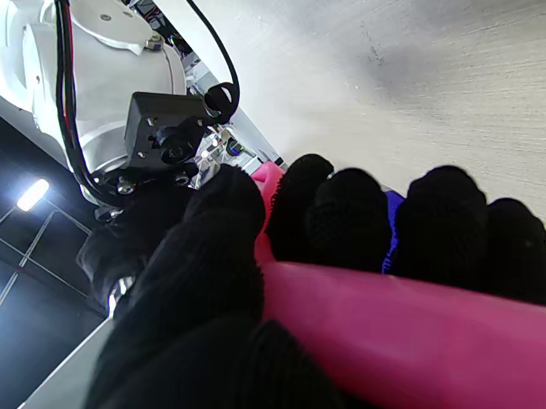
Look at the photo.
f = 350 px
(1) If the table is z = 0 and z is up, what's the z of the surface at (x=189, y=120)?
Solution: About 14.2 centimeters
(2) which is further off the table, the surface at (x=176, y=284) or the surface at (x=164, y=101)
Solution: The surface at (x=176, y=284)
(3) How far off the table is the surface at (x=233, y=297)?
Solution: About 16.4 centimeters
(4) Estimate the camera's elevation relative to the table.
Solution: About 14.9 centimeters
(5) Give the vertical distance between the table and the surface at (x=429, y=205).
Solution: About 11.6 centimeters
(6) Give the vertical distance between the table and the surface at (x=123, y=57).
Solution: About 14.4 centimeters
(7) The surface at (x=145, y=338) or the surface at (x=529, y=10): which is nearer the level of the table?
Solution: The surface at (x=529, y=10)
